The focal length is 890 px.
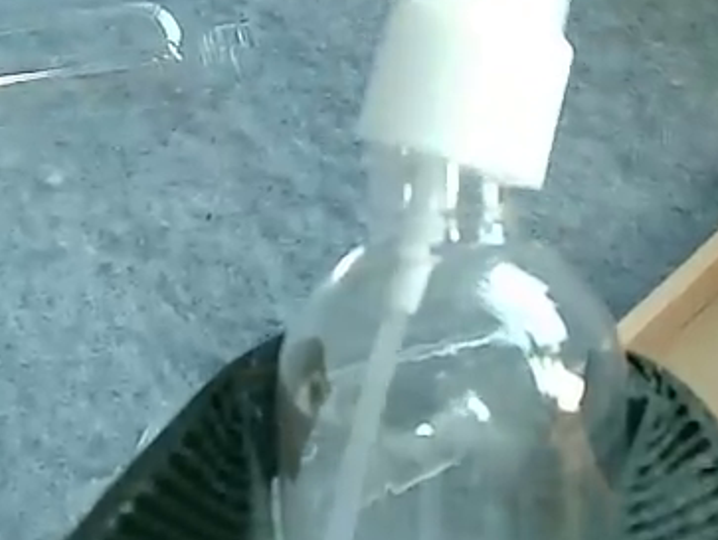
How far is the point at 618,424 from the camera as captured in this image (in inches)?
3.94

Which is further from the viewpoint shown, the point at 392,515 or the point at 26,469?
the point at 26,469

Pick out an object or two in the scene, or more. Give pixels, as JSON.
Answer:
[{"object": "clear held bottle", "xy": [459, 372]}]

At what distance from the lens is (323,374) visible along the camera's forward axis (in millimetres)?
100

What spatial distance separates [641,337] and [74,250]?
0.16 m

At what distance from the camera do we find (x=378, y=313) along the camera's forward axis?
0.10 metres

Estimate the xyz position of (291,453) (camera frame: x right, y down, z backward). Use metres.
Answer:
(-0.007, 0.020, -0.103)

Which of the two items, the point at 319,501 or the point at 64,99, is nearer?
the point at 319,501

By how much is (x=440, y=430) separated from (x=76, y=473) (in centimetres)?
16.5

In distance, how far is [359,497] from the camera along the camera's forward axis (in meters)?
0.10

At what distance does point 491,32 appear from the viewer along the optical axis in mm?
87

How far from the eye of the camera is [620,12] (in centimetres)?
35.1

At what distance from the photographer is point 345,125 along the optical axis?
0.30 meters

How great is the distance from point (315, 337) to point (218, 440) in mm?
15

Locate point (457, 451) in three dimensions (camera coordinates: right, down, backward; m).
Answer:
(0.010, 0.019, -0.093)

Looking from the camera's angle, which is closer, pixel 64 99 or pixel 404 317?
pixel 404 317

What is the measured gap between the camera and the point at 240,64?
1.043ft

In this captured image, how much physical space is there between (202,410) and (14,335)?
6.56 inches
